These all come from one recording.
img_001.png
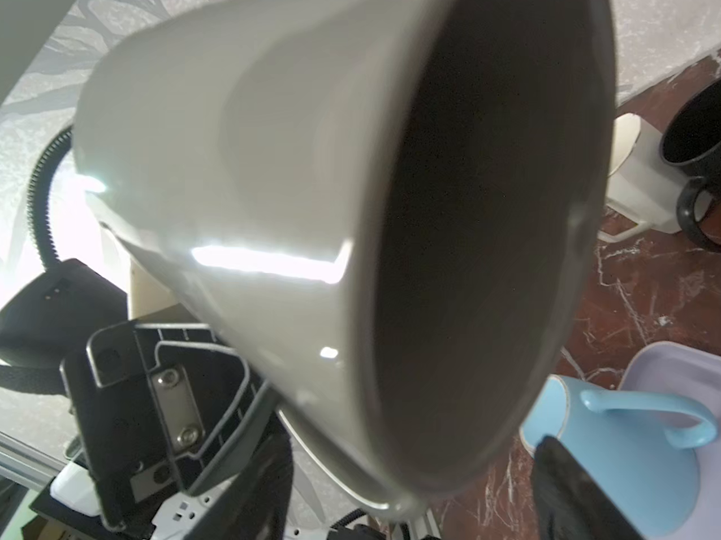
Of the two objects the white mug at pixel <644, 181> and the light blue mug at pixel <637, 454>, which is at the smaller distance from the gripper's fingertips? The light blue mug
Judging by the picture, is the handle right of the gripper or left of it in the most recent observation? Right
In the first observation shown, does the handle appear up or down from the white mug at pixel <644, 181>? Down
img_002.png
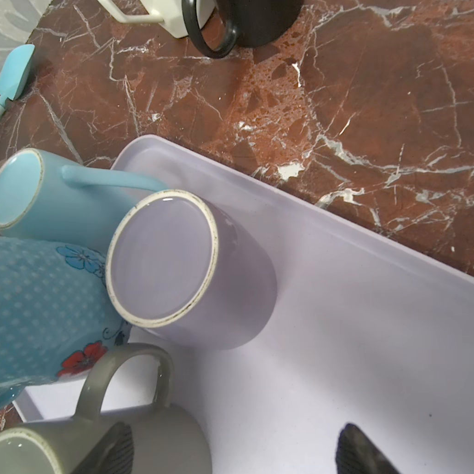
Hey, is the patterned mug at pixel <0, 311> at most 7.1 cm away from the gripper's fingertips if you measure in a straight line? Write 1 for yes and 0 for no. 0
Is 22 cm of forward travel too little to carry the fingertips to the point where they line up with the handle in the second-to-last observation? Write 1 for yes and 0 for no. 0
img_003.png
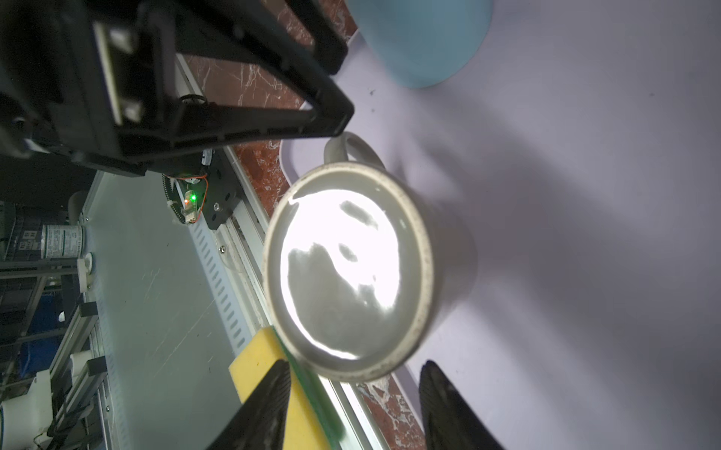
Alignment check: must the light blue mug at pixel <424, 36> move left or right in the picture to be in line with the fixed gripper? Left
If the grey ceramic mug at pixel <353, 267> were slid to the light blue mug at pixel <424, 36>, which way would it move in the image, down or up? Up
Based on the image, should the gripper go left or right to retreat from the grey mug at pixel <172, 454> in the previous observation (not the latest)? Right
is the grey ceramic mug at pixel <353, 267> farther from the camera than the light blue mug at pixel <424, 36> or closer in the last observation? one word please Closer
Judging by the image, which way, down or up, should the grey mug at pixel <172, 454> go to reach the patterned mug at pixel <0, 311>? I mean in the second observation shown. Up
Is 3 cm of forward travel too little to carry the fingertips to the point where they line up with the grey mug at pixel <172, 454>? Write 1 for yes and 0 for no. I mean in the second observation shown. 1
